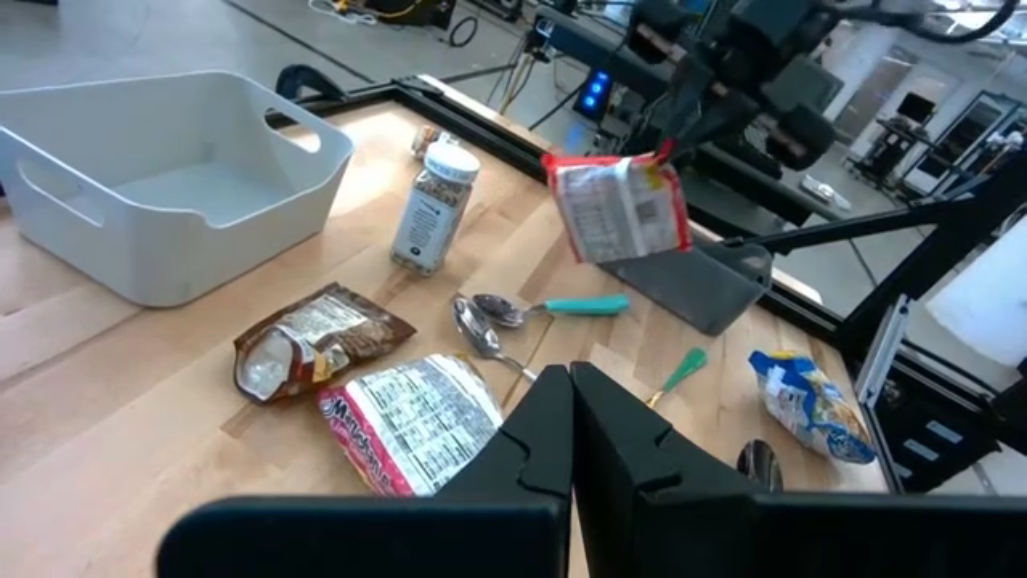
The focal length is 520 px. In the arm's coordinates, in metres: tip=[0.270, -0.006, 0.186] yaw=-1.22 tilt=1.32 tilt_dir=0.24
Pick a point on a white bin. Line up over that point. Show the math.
White bin: pixel (166, 193)
Where the gripper would land: below the picture
Gap right in the picture ≈ -0.231 m
Gap up in the picture ≈ 0.297 m
Picture right, in the arm's axes = (cos(yaw), sin(yaw)) = (cos(-1.22), sin(-1.22)) = (0.344, -0.939)
Picture up, in the arm's axes = (-sin(yaw), cos(yaw)) = (0.939, 0.344)
Move = gap right * picture right + gap up * picture up = -0.231 * (0.344, -0.939) + 0.297 * (0.939, 0.344) = (0.199, 0.319) m
Goal = tip + move = (0.270, -0.006) + (0.199, 0.319) = (0.469, 0.313) m
Length of the move = sqrt(0.199^2 + 0.319^2) = 0.376 m
Already lined up (within 0.02 m)? 0.376 >= 0.02, so no
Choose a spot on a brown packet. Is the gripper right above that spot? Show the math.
Brown packet: pixel (332, 331)
Where the gripper would land: below the picture
Gap right in the picture ≈ -0.069 m
Gap up in the picture ≈ 0.192 m
Picture right, in the arm's axes = (cos(yaw), sin(yaw)) = (cos(-1.22), sin(-1.22)) = (0.344, -0.939)
Picture up, in the arm's axes = (-sin(yaw), cos(yaw)) = (0.939, 0.344)
Move = gap right * picture right + gap up * picture up = -0.069 * (0.344, -0.939) + 0.192 * (0.939, 0.344) = (0.157, 0.131) m
Goal = tip + move = (0.270, -0.006) + (0.157, 0.131) = (0.427, 0.125) m
Length of the move = sqrt(0.157^2 + 0.131^2) = 0.204 m
Lined up (within 0.02 m)? 0.204 >= 0.02, so no
